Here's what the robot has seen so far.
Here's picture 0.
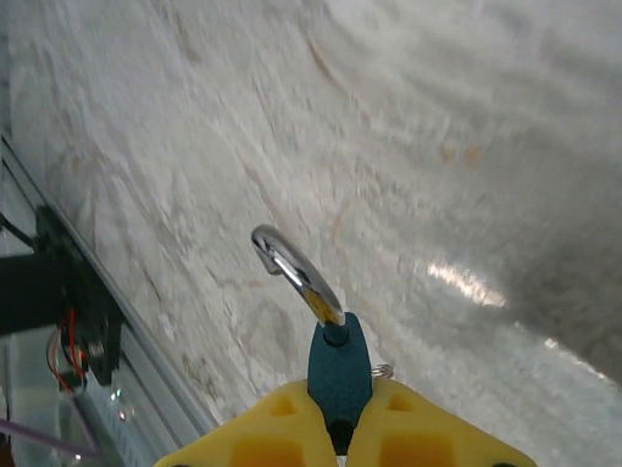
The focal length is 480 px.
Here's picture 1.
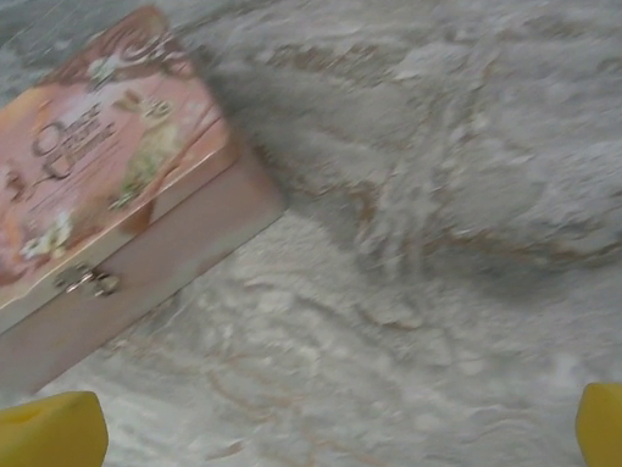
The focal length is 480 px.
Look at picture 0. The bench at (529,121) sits 10.6cm from the camera.
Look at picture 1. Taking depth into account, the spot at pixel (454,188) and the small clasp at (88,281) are 22.9cm apart.
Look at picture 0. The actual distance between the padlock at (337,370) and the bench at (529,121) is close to 7.1cm.
